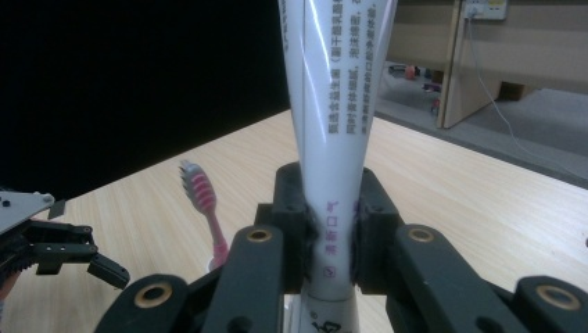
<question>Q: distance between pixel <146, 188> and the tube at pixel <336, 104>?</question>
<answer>18.8 inches</answer>
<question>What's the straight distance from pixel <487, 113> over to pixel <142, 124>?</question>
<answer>78.9 inches</answer>
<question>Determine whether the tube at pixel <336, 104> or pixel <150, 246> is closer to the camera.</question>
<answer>the tube at pixel <336, 104></answer>
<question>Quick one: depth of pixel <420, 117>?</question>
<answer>77.2 inches</answer>
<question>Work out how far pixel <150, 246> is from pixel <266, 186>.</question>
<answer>6.7 inches</answer>
